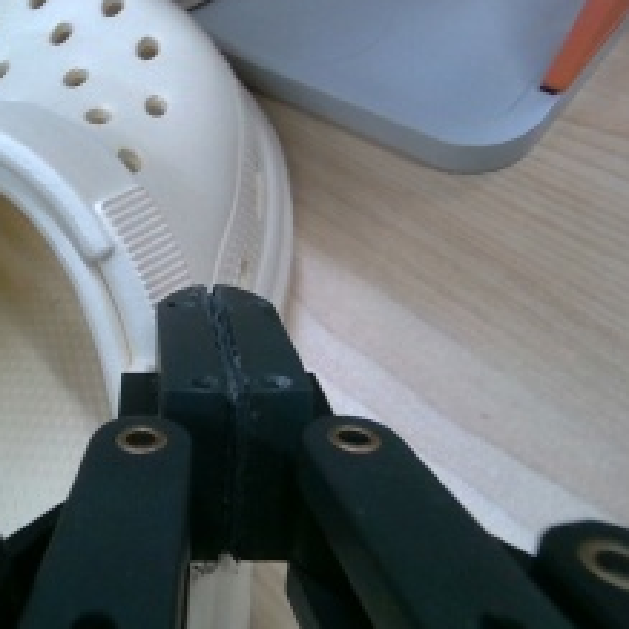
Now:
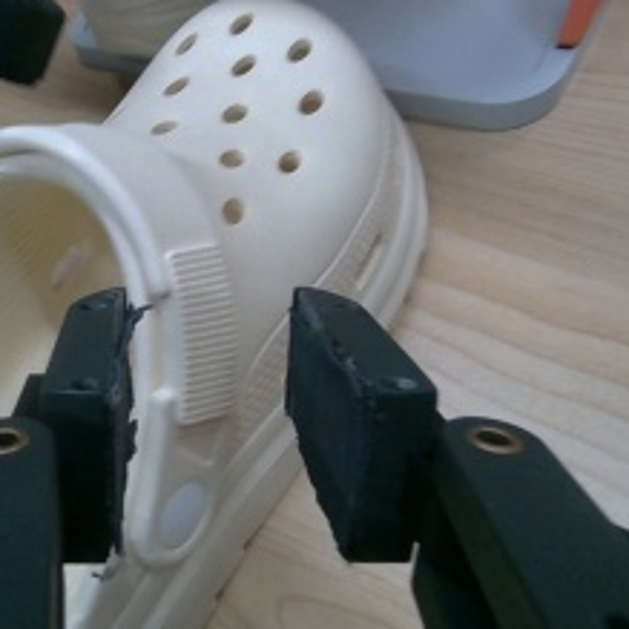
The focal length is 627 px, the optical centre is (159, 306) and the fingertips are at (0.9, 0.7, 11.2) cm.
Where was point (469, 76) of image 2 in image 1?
[438, 109]
